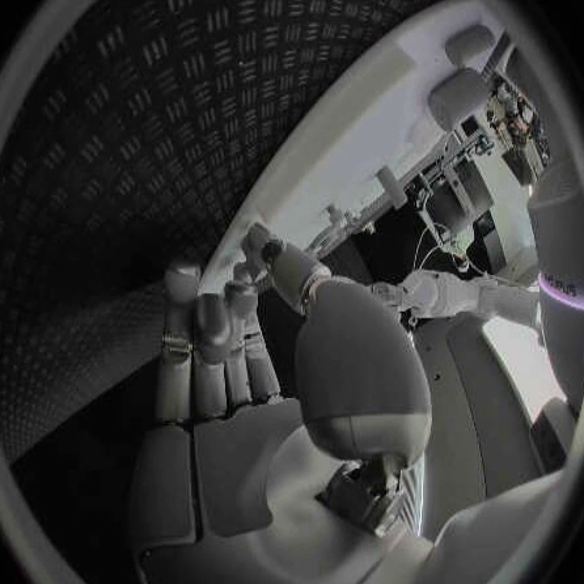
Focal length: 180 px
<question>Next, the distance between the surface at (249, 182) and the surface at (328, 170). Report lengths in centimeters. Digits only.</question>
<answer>4.5</answer>
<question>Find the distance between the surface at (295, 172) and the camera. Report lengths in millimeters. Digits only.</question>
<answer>84</answer>
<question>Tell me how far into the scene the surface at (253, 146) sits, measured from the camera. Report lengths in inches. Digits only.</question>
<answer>2.8</answer>
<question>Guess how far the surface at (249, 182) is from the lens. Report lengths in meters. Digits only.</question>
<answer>0.089</answer>
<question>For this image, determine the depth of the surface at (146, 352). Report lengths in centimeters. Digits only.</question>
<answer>15.7</answer>
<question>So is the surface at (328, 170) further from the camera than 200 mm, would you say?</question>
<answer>Nope.</answer>
